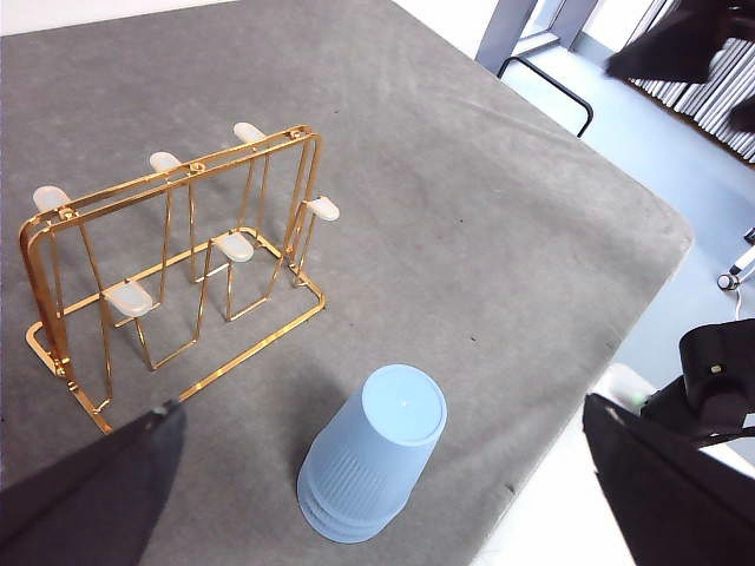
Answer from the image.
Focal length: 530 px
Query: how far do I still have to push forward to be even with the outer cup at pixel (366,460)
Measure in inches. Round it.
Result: I'd say 7 in.
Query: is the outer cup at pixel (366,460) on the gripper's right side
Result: no
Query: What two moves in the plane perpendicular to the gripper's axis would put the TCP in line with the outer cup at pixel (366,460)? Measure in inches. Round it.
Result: The gripper should go 1 in left and 6 in down.
